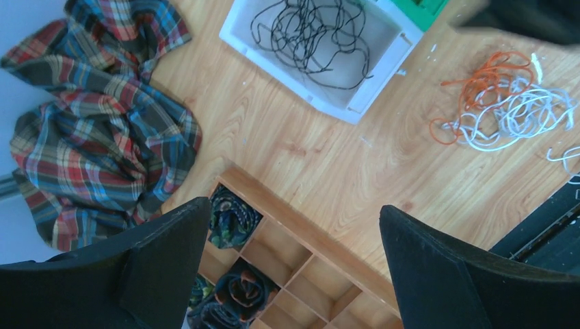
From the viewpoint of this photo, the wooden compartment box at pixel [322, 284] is 47.0 cm away.
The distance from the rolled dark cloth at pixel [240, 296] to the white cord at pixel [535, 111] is 45.9 cm.
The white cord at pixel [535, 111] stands 2.6 cm high.
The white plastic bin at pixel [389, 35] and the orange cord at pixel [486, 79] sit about 11.9 cm from each other.
